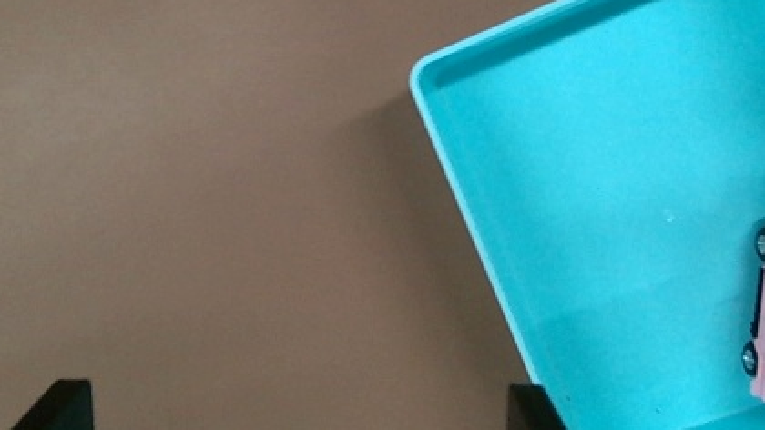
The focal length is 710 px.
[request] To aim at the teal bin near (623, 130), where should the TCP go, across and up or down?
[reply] 19.8 centimeters to the right / 3.2 centimeters up
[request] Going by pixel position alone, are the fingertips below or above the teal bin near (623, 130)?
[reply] below
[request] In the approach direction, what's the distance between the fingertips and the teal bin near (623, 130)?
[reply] approximately 31.9 centimeters
